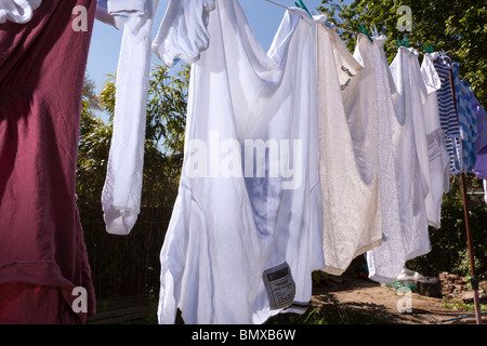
i need the depth for the striped garment at <448, 114>
=> 2.77 m
i need the depth for the white fabric at <346, 155>
=> 2.23 m
i need the depth for the spot at <37, 253>
=> 1.60 m
